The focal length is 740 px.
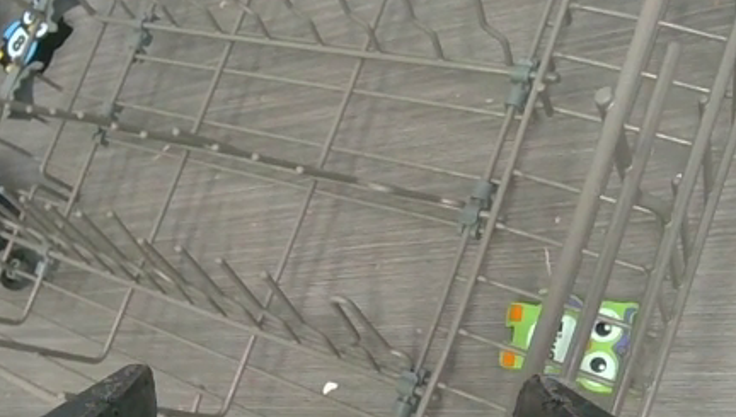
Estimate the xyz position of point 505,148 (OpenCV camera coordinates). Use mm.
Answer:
(82, -35, 454)

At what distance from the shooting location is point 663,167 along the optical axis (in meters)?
0.411

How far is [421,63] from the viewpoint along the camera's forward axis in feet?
1.615

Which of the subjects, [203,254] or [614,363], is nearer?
[614,363]

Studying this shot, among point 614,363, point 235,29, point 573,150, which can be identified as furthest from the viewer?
point 235,29

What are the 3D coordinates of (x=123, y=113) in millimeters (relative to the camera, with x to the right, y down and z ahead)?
(-199, -77, 607)

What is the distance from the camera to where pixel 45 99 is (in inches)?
25.87

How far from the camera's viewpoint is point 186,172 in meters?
0.558

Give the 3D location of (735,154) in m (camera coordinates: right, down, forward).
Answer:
(0.195, -0.028, 0.400)

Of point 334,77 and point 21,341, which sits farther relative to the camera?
point 21,341

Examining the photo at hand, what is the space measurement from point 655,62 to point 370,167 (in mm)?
180

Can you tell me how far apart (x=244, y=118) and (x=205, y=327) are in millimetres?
156

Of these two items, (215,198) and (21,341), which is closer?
(215,198)

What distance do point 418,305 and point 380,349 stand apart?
3.6 centimetres

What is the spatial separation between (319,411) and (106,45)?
37.9 cm

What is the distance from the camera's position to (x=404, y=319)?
44.6cm

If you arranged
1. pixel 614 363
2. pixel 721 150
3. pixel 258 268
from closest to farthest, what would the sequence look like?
pixel 614 363 < pixel 721 150 < pixel 258 268

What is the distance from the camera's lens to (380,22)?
523mm

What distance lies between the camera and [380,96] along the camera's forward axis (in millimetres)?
497

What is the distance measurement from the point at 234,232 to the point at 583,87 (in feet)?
0.818

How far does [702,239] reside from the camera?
380 millimetres

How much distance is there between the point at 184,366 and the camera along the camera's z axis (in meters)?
0.505

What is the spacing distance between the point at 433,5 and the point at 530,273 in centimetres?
19.7
